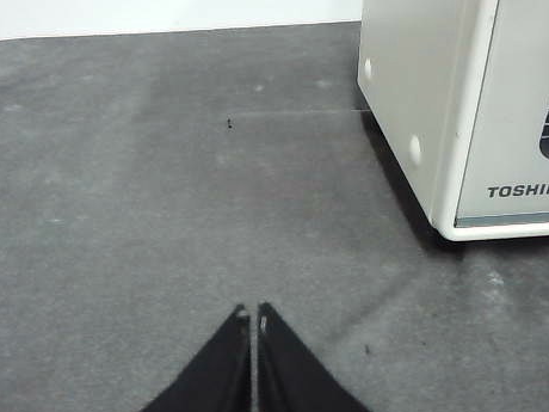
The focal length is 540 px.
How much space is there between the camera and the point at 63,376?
0.255 m

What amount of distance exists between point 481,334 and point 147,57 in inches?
19.18

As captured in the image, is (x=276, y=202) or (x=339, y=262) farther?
(x=276, y=202)

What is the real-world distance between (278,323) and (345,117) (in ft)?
1.257

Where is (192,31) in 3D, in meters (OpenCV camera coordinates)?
(-0.106, -0.226, 0.692)

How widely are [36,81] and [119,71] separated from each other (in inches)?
3.46

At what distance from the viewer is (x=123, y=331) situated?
27.7 cm

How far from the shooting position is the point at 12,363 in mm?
263

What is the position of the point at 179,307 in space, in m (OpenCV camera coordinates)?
(-0.051, 0.054, 0.290)

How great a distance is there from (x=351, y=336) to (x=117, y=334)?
118 mm

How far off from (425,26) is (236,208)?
16.4cm

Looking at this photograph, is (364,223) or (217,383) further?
(364,223)

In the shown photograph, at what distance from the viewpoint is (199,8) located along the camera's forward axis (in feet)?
2.222

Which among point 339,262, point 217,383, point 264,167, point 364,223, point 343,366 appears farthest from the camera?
point 264,167

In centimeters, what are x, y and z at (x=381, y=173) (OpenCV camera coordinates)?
(7.7, -2.3, 39.4)

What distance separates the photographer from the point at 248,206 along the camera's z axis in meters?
0.365

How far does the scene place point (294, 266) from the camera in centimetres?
31.5

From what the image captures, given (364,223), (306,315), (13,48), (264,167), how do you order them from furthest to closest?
1. (13,48)
2. (264,167)
3. (364,223)
4. (306,315)

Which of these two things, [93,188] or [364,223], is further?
[93,188]

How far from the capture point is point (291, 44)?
0.637 metres

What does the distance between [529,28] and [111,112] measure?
37.6 cm

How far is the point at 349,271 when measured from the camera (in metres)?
0.309

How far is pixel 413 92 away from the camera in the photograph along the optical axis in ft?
1.001
